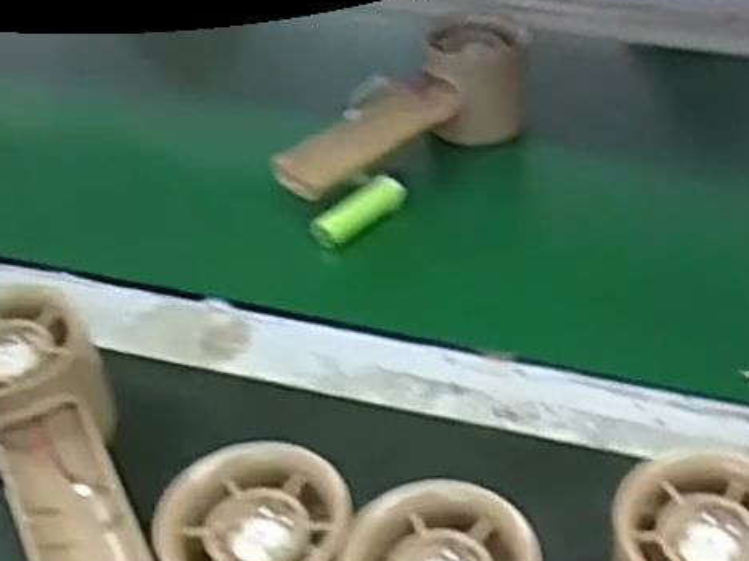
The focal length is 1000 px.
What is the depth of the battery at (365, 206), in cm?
49.8
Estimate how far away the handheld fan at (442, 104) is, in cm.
53.1
